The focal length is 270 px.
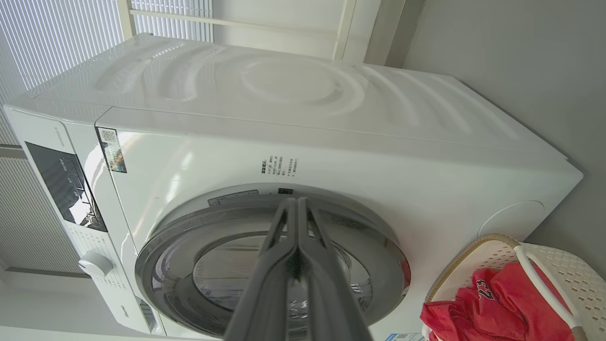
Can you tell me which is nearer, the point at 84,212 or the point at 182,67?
the point at 84,212

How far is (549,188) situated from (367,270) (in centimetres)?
30.4

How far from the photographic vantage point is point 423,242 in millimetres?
484

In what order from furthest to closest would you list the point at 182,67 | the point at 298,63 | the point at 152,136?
the point at 298,63, the point at 182,67, the point at 152,136

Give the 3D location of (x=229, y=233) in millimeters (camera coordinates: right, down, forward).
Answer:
(-110, 93, 406)

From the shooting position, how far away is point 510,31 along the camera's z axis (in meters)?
0.576

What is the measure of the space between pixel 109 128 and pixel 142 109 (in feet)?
0.184

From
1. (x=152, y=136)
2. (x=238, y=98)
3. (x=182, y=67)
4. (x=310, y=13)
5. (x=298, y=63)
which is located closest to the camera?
(x=152, y=136)

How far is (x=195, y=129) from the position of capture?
352 mm

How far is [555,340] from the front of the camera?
38.3 centimetres

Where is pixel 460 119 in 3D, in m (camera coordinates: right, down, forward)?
(0.282, -0.091, 0.500)

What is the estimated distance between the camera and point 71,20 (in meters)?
0.989

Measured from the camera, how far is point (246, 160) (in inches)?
14.28

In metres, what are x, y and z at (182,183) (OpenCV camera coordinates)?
(-0.172, 0.019, 0.384)

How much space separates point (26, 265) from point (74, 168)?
7.256 ft

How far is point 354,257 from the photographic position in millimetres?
455

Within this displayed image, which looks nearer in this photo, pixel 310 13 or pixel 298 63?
pixel 298 63

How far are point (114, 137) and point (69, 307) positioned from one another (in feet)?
6.748

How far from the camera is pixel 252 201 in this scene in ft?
1.198

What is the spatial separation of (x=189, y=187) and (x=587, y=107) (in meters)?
0.622

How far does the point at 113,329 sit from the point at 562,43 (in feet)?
7.516

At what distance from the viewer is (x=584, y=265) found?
398mm

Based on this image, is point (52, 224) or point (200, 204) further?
point (52, 224)
